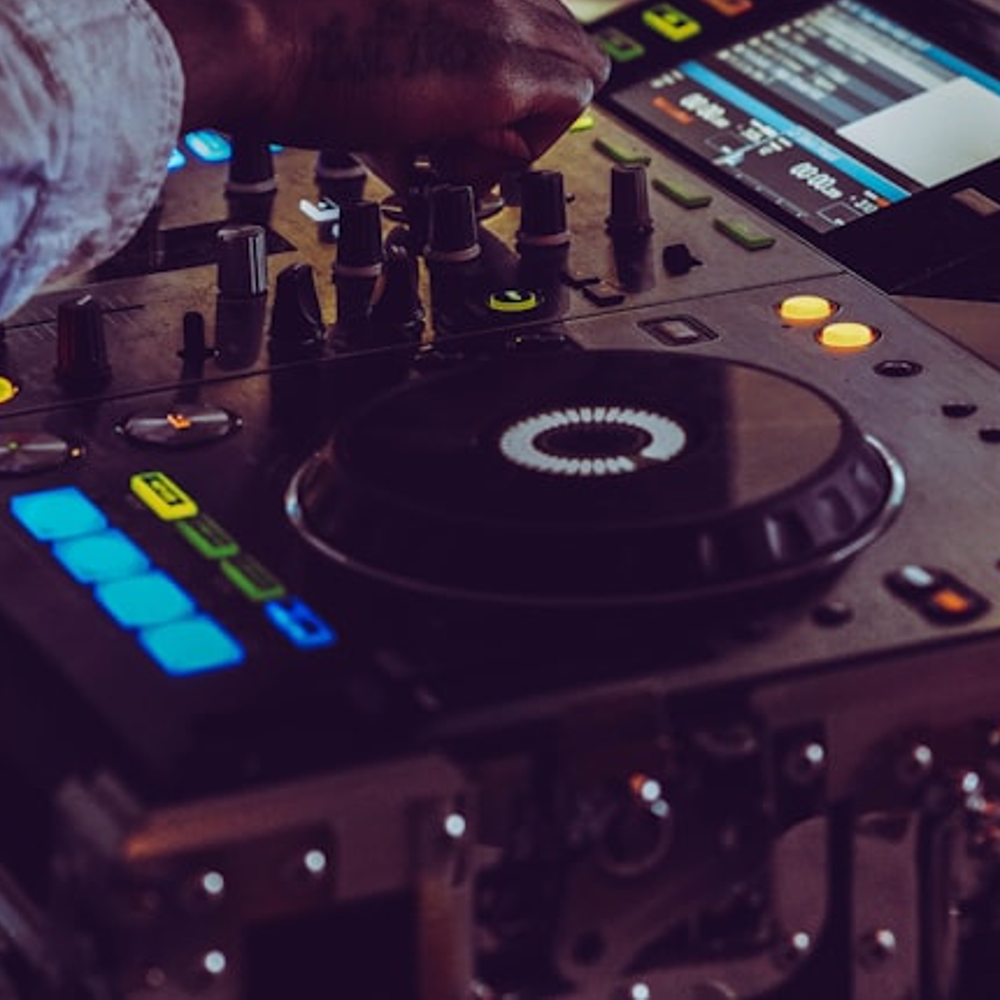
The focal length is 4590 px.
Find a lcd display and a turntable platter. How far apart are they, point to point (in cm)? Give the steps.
Lcd display: at (840, 115), depth: about 130.7 cm
Turntable platter: at (594, 482), depth: about 106.2 cm
Gap across the image: about 11.8 cm
Depth gap = 130.7 - 106.2 = 24.5 cm
Total distance = sqrt(gap across the image^2 + depth gap^2) = sqrt(11.8^2 + 24.5^2) = 27.2 cm
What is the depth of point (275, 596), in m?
1.05
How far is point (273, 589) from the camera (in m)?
1.05
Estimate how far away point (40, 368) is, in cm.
117.4
